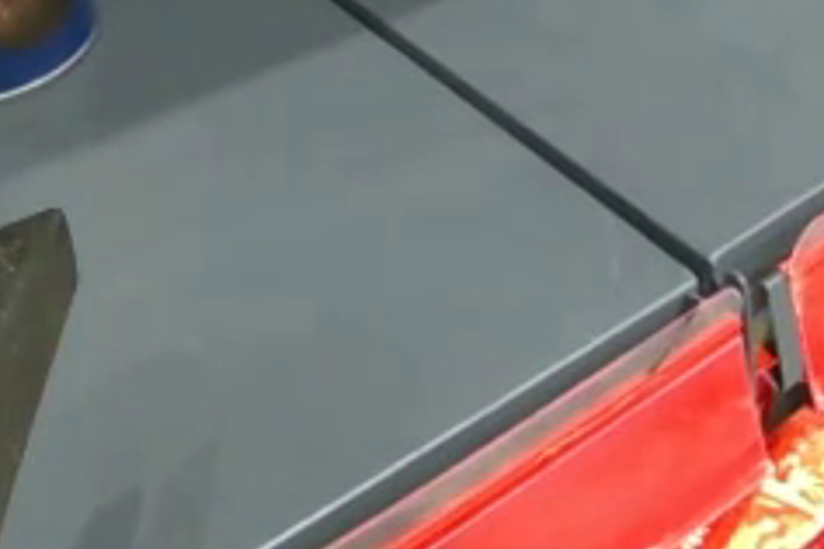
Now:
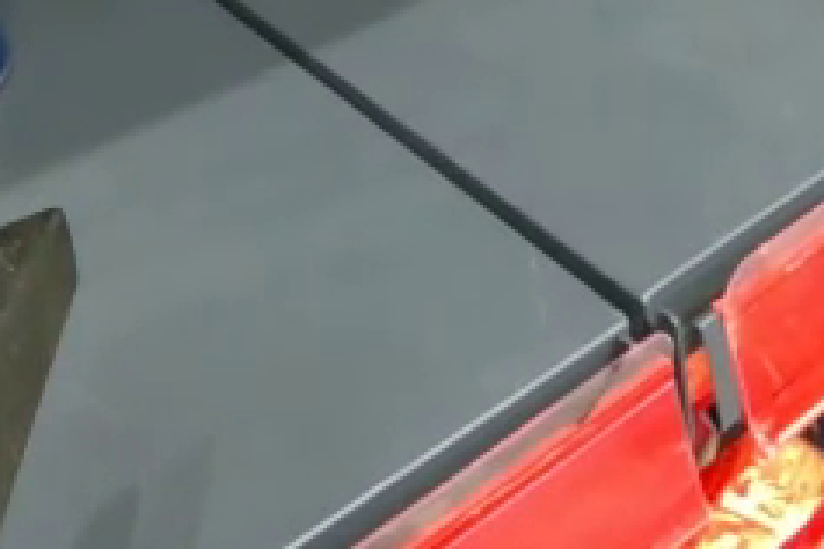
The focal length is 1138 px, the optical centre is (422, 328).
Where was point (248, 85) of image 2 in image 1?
[329, 50]
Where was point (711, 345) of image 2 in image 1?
[775, 306]
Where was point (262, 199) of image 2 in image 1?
[342, 158]
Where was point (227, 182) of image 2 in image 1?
[308, 141]
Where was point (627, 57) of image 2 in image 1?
[694, 32]
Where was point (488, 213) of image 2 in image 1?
[560, 176]
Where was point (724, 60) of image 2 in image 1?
[789, 38]
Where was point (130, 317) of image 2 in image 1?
[217, 264]
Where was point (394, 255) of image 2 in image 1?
[470, 212]
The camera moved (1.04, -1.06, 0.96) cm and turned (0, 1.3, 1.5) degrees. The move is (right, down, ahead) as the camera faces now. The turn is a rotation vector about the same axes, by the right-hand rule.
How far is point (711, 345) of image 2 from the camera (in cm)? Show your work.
Match in image 1: (775, 306)
Lens distortion: small
Without the rotation = (775, 306) rotated by (0, -1.3, -1.5) degrees = (746, 297)
Parallax in y = 297 - 345 = -48 px
Pixels from centre = 297 - 328 = -31 px
Depth = (focal length * move down - pixels from centre * move ahead) / parallax = (1138 * (-1.06) - (-31) * 0.96) / (-48) = (-1206.28 - (-29.76)) / (-48) = -1176.52 / (-48) = 24.5 cm
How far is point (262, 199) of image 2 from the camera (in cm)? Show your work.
Match in image 1: (342, 158)
Lens distortion: small
Without the rotation = (342, 158) rotated by (0, -1.3, -1.5) degrees = (312, 160)
Parallax in x = 312 - 262 = 50 px
Pixels from centre = 312 - 422 = -110 px
Depth = (focal length * move right - pixels from centre * move ahead) / parallax = (1138 * 1.04 - (-110) * 0.96) / 50 = (1183.52 - (-105.6)) / 50 = 1289.12 / 50 = 25.8 cm
